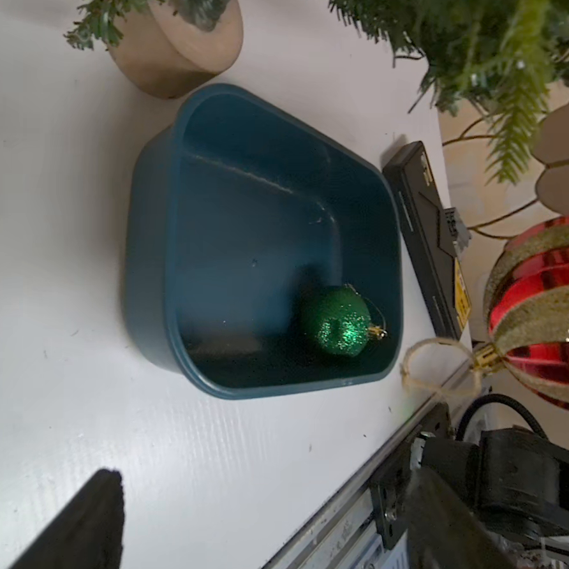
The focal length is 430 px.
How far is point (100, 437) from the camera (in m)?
0.233
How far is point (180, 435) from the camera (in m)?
0.270
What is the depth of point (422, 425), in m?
0.505
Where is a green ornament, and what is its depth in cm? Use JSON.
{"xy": [338, 326], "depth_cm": 32.8}
